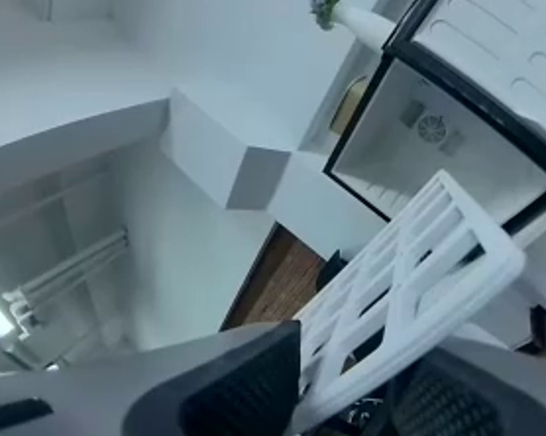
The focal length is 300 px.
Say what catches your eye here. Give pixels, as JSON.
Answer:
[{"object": "shelf", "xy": [409, 268]}]

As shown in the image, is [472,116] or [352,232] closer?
[472,116]

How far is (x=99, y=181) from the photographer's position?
2505mm

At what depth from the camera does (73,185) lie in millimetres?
2323

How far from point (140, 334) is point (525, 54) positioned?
5.136 metres

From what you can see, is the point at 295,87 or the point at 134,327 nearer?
the point at 295,87

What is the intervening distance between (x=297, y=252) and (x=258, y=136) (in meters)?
0.804

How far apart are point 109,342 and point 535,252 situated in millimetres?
5640

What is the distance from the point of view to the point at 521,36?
1.069 ft

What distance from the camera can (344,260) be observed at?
4.279 ft

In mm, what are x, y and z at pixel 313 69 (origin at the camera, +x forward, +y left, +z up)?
(1034, -137, 562)

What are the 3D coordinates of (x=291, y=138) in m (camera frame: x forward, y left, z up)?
(1.226, -0.073, 0.336)

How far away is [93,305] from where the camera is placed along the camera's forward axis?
3654 millimetres

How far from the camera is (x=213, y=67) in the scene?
1.308 meters

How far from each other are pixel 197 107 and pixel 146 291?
2611mm

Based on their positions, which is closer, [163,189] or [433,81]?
[433,81]

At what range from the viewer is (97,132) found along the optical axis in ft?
3.824

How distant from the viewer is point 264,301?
220.2cm
